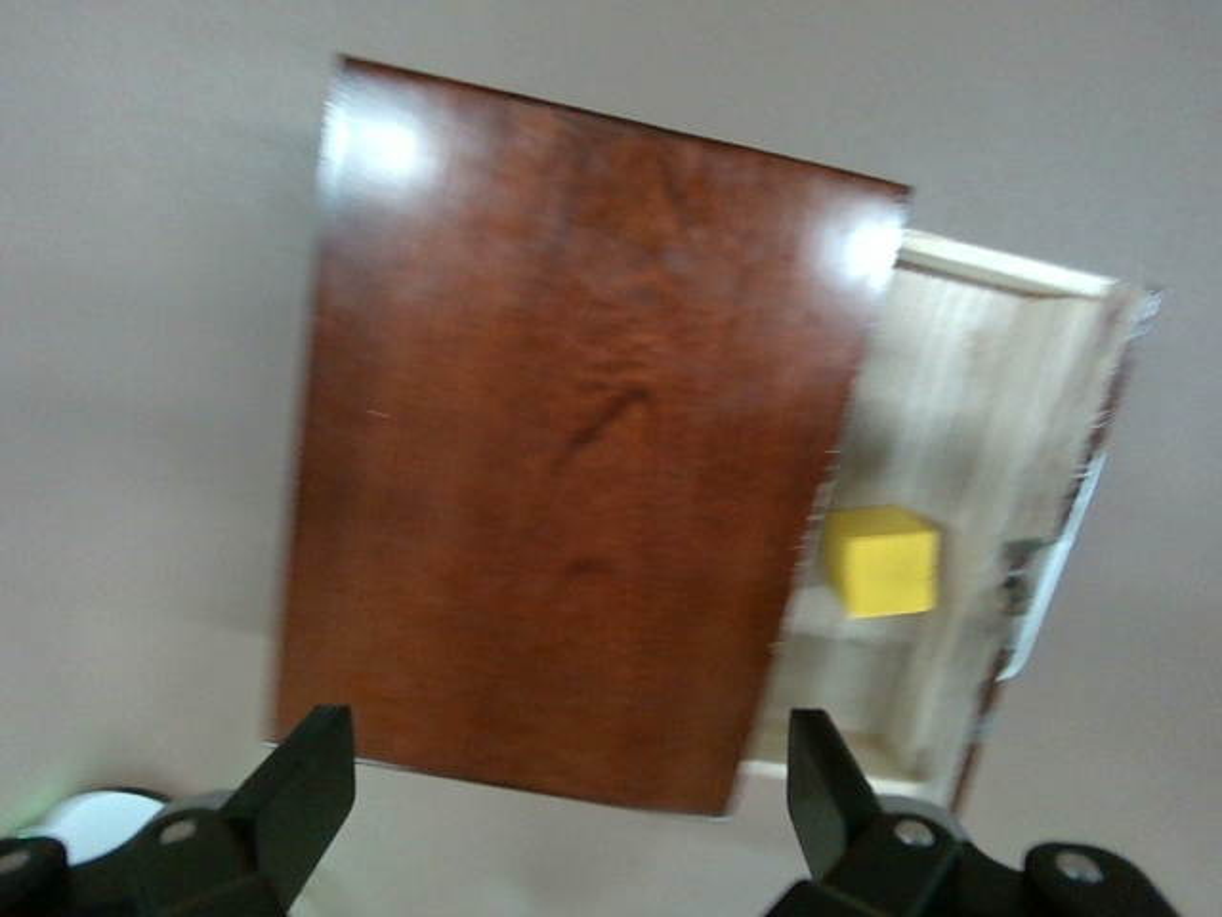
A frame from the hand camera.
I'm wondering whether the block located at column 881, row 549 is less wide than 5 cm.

No.

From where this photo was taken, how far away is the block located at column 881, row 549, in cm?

41.7 cm.

